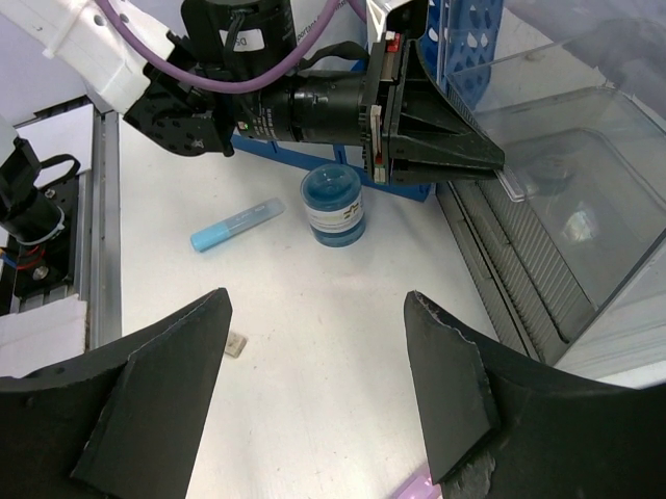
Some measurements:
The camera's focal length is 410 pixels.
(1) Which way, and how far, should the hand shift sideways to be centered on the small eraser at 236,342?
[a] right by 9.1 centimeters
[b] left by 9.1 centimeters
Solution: [b]
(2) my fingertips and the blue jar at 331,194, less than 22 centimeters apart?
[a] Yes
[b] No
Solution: [b]
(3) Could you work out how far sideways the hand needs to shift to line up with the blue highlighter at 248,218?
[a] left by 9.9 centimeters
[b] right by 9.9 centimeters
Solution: [a]
